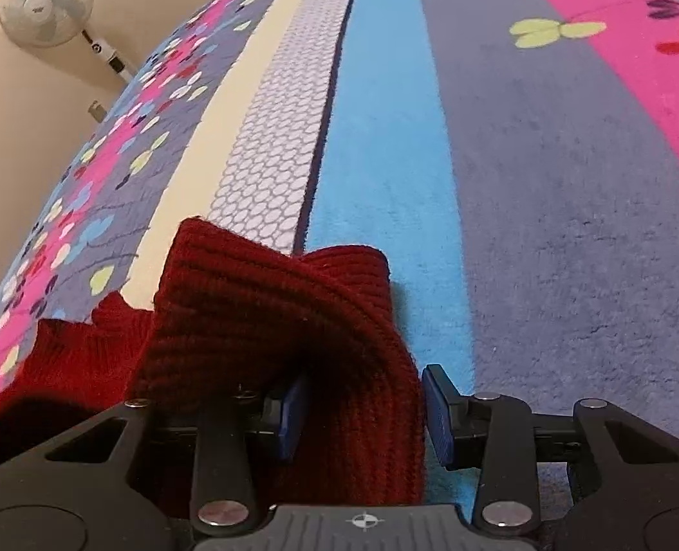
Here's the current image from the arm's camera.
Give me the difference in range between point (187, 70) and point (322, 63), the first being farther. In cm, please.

31.6

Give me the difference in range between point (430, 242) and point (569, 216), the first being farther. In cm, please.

3.5

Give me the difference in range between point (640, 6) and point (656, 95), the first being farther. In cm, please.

6.2

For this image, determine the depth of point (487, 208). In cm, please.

23.3

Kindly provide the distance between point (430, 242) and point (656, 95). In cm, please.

16.1

